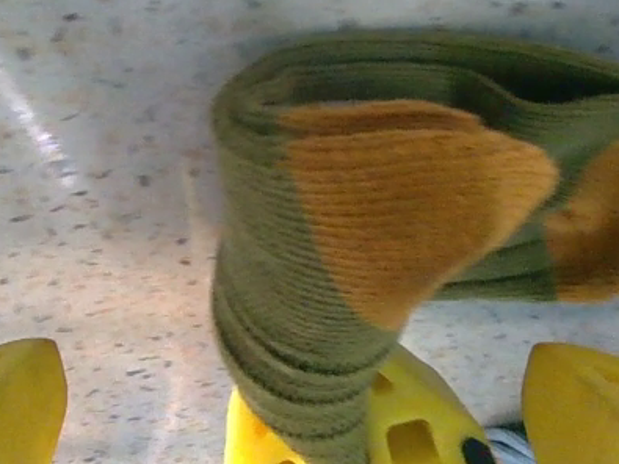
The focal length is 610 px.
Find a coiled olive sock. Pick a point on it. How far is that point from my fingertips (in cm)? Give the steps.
Where the fingertips would meet: pixel (291, 373), depth ≈ 9.3 cm
Coiled olive sock: pixel (403, 170), depth ≈ 9.0 cm
Forward = object depth - fingertip depth = 9.0 - 9.3 = -0.3 cm
Right of the fingertips ≈ 1.6 cm
Down from the fingertips ≈ -3.1 cm
Straight-line distance = √(forward² + right² + down²) = √((-0.3)² + 1.6² + (-3.1)²) = 3.5 cm
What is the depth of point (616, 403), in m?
0.070
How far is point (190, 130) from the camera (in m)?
0.129
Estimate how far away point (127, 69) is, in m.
0.116
